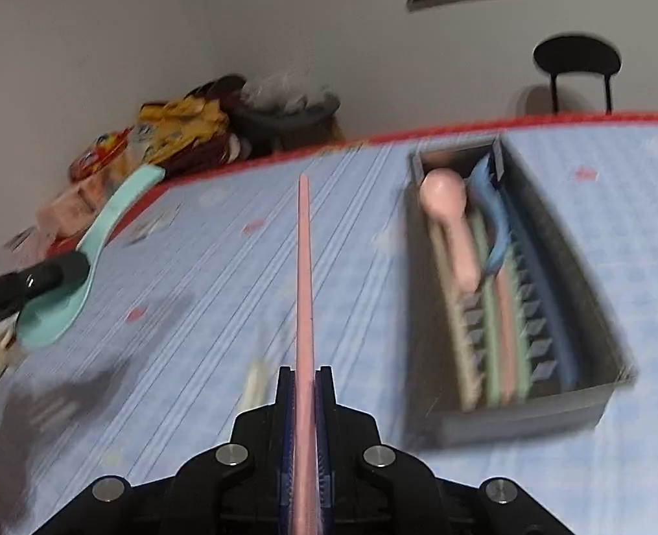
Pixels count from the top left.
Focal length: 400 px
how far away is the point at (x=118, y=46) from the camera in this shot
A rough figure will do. 95 centimeters
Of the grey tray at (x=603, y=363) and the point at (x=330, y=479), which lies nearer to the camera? the point at (x=330, y=479)
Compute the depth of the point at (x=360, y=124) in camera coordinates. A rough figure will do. 129 centimeters
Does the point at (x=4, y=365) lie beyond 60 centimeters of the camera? no
